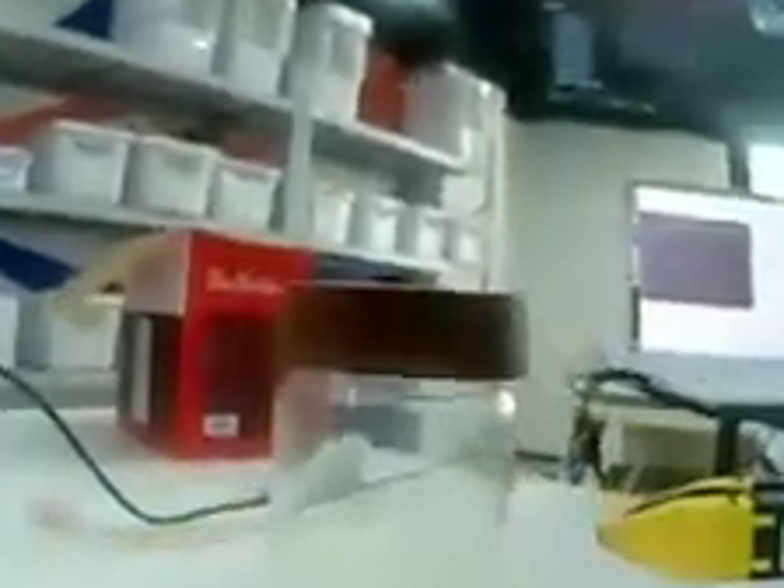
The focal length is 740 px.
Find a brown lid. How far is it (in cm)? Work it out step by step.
Position in the image: (337, 327)
Edges: (278, 322), (522, 338)
Apparent size = √((522 - 278)² + (338 - 322)²) = 245 px
True size ≈ 7.1 cm
Distance from the camera = focal length · true size / apparent size = 740 · 7.1 / 245 = 21.4 cm
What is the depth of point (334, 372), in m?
0.21
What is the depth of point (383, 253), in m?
3.20
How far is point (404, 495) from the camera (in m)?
0.21
